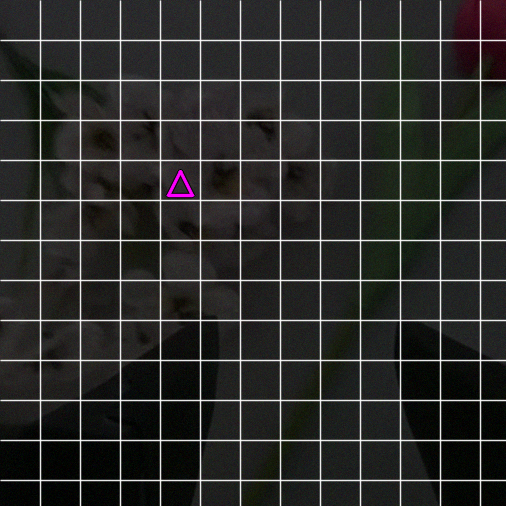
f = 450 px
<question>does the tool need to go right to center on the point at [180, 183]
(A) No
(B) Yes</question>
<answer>A</answer>
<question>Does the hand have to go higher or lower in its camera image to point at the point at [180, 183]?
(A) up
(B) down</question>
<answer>A</answer>
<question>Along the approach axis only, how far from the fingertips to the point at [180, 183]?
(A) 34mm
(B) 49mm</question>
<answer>A</answer>
